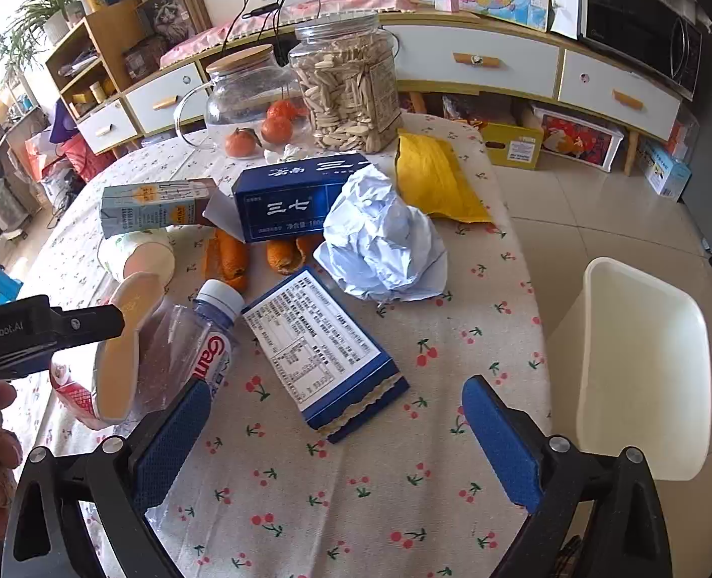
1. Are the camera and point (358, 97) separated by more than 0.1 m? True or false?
True.
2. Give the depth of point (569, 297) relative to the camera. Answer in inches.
21.0 in.
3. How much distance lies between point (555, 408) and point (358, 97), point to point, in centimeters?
36.2 cm.
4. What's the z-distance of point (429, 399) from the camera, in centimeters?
17.1 cm.
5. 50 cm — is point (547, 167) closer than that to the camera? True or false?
False.
